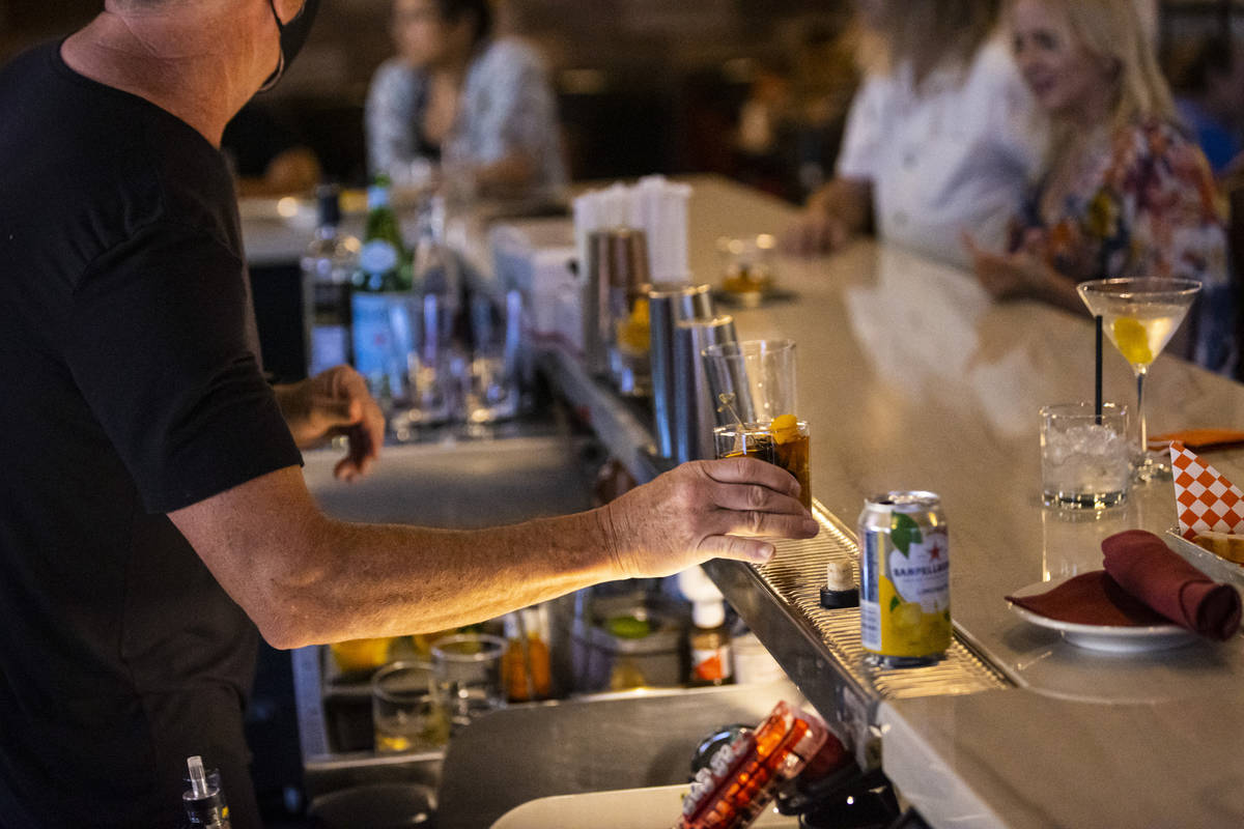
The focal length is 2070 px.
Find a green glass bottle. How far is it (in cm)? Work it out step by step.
Position in the image: (380, 297)
Edge pixels: (380, 175), (380, 402)
Size in pixels = 402 − 175 = 227 px
True size ≈ 29.9 cm
Distance from the camera = focal length × true size / size in pixels = 2070 × 29.9 / 227 = 272.7 cm
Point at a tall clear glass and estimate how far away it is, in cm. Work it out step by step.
Position in the image: (1139, 337)
Edge pixels: (1137, 280), (1150, 479)
Size in pixels = √((1150 − 1137)² + (479 − 280)²) = 199 px
True size ≈ 17.1 cm
Distance from the camera = focal length × true size / size in pixels = 2070 × 17.1 / 199 = 177.9 cm
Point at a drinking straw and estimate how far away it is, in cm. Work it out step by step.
Position in the image: (1097, 374)
Edge pixels: (1097, 424), (1099, 315)
Size in pixels = √((1099 − 1097)² + (424 − 315)²) = 109 px
True size ≈ 9.5 cm
Distance from the camera = focal length × true size / size in pixels = 2070 × 9.5 / 109 = 180.4 cm
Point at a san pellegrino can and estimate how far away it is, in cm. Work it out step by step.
Position in the image: (904, 579)
Edge pixels: (903, 492), (906, 666)
Size in pixels = √((906 − 903)² + (666 − 492)²) = 174 px
True size ≈ 11.6 cm
Distance from the camera = focal length × true size / size in pixels = 2070 × 11.6 / 174 = 138.0 cm
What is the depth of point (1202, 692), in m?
1.342
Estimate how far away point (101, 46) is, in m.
1.584
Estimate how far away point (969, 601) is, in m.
1.499
